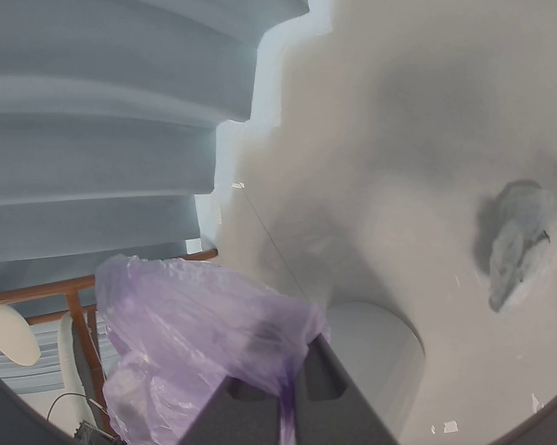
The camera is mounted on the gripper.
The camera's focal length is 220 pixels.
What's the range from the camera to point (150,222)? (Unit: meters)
0.498 meters
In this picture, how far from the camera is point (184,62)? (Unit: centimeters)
25.2 centimeters
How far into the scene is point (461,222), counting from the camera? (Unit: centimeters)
17.9 centimeters
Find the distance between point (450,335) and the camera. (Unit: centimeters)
19.5 centimeters
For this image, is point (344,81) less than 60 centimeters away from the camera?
yes
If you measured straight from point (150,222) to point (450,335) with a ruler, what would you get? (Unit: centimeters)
61.3 centimeters
